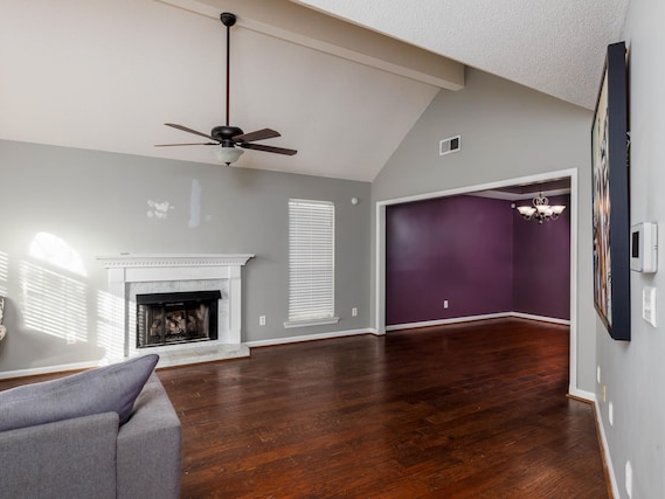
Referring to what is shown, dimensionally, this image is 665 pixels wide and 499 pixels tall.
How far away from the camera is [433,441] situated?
2971 millimetres

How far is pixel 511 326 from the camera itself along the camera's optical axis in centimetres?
740

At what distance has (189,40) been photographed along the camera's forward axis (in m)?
3.92

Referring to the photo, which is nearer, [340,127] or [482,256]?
[340,127]

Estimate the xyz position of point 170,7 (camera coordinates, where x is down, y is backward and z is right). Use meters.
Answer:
(-2.11, -3.60, -1.42)

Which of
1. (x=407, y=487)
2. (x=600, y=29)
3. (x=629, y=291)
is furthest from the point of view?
(x=407, y=487)

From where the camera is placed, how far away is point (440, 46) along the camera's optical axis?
88.4 inches

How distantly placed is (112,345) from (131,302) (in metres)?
0.54

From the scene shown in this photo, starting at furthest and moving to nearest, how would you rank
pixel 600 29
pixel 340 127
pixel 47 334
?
pixel 340 127, pixel 47 334, pixel 600 29

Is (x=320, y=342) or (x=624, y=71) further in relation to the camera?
(x=320, y=342)

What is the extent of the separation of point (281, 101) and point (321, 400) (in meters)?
3.39

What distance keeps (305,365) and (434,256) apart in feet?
11.8

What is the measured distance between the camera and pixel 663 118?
1.17 m

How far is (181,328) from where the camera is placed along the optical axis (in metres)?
5.46

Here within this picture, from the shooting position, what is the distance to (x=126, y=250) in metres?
5.08

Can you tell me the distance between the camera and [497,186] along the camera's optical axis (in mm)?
4671

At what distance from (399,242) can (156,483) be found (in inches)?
235

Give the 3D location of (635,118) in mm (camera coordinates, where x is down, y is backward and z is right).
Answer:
(-540, -1664, 1250)

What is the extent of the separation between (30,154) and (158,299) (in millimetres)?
2115

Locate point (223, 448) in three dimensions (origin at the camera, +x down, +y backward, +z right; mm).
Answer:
(1398, -2898, -763)

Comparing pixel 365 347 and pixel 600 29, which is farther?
pixel 365 347

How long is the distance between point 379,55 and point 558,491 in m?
4.00

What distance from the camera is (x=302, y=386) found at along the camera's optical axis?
424 centimetres
